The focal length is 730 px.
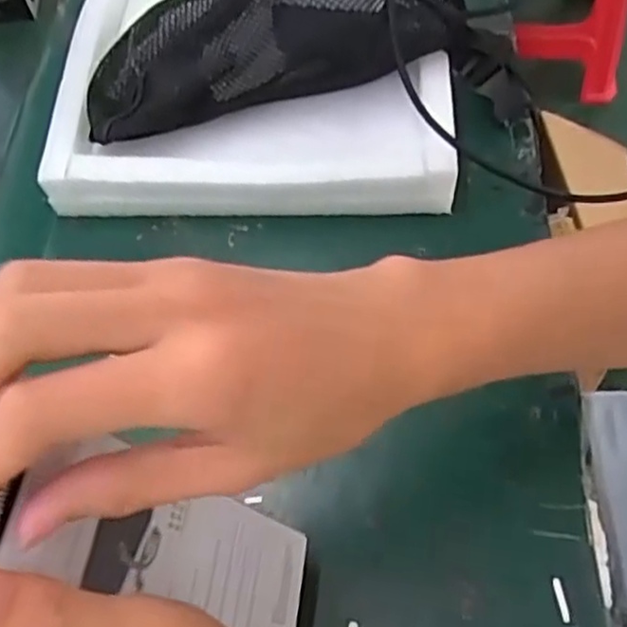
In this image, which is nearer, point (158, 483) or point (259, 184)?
point (158, 483)

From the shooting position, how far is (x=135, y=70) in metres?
0.537

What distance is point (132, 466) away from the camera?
232 mm

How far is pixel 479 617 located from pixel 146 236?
324 millimetres

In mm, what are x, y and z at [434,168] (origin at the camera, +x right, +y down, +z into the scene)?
(79, -95, 473)

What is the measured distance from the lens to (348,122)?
52.6 cm

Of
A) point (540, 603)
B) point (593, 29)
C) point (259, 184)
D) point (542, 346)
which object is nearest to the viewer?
point (542, 346)

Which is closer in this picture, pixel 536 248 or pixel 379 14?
pixel 536 248

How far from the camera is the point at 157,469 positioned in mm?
235

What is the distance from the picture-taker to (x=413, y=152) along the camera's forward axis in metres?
0.486

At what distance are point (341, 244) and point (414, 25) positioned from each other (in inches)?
6.36

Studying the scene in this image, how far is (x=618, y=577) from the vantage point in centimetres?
49.9

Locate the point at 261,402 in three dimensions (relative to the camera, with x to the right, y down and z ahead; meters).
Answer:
(-0.015, 0.026, 0.222)

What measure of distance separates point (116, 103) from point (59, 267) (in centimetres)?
33.5

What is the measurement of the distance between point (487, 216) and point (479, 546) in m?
0.220

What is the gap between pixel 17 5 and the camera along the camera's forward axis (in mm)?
659

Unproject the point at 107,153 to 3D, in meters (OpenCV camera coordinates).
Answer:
(-0.144, -0.112, 0.508)

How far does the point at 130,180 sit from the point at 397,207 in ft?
0.606

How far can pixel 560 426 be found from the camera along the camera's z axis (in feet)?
1.417

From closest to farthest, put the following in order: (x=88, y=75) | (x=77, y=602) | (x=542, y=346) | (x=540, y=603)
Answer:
(x=77, y=602)
(x=542, y=346)
(x=540, y=603)
(x=88, y=75)

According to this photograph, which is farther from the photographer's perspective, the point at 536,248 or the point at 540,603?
the point at 540,603

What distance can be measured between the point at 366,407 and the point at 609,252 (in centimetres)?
16.9

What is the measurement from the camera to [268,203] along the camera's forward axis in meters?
0.508
